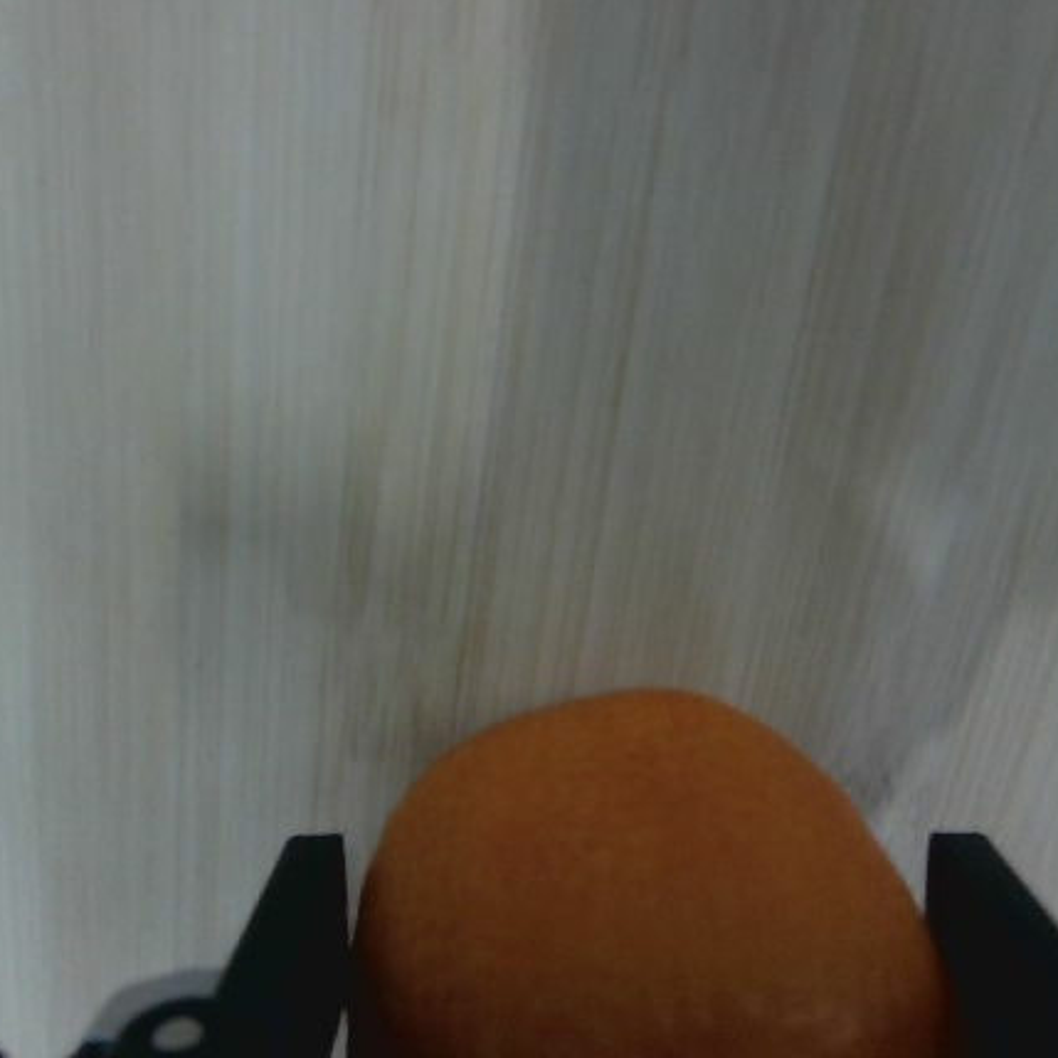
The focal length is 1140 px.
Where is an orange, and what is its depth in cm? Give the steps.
Pixel: (625, 874)
Edge pixels: (368, 874), (896, 874)
Size in pixels = 896 - 368 = 528 px
True size ≈ 6.2 cm
Depth = focal length * true size / size in pixels = 1140 * 6.2 / 528 = 13.4 cm
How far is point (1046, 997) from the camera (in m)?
0.113
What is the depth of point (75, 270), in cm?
13.6
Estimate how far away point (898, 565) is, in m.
0.162
